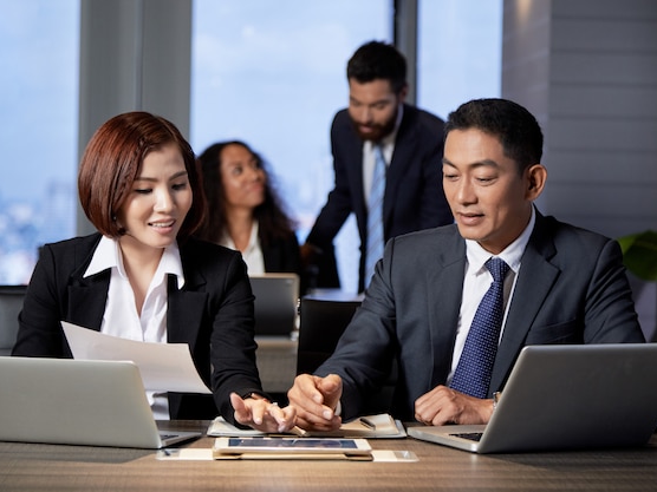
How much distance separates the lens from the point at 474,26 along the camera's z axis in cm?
659

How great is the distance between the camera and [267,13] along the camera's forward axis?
6585 millimetres

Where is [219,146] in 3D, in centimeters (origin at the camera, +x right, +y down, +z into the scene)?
(-49, -45, 478)

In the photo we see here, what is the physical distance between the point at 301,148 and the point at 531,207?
4.30 meters

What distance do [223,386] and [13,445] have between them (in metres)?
0.50

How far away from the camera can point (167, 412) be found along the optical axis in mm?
2329

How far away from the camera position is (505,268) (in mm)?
2348

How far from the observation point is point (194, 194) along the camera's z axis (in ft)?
7.61

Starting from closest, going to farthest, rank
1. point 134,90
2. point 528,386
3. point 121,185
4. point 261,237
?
point 528,386 → point 121,185 → point 261,237 → point 134,90

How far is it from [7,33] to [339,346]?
470cm

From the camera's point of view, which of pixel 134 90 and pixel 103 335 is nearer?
pixel 103 335

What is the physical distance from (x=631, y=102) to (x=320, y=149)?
83.7 inches

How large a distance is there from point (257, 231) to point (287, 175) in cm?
194

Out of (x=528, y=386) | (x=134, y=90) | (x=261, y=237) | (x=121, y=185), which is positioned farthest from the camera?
(x=134, y=90)

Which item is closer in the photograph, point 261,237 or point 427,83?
point 261,237

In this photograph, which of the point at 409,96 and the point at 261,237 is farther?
the point at 409,96

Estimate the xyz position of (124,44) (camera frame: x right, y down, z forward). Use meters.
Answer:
(-1.19, -1.18, 6.18)

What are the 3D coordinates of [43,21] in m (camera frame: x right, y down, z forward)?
(-1.71, -1.34, 6.30)

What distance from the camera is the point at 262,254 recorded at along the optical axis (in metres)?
4.64

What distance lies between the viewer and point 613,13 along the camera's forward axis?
5.09m

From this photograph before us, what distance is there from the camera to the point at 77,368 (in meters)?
1.60

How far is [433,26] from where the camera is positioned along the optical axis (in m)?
6.68

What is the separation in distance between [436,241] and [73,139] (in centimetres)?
429
